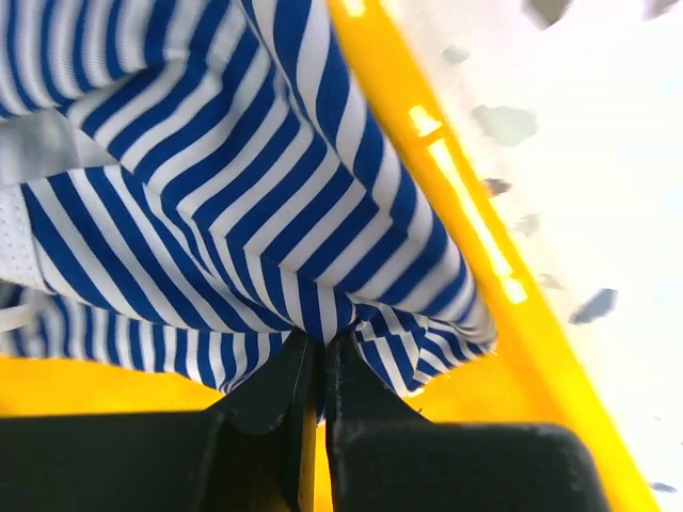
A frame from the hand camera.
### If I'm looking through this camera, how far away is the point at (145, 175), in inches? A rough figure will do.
It's roughly 5 in from the lens.

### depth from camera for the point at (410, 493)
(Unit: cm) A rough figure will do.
3 cm or so.

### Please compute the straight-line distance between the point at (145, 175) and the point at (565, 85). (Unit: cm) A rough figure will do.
Around 15 cm, point to point.

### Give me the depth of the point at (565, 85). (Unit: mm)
146 mm, roughly.

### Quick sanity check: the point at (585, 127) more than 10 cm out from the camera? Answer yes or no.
yes

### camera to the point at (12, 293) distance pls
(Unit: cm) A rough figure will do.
15 cm, roughly.

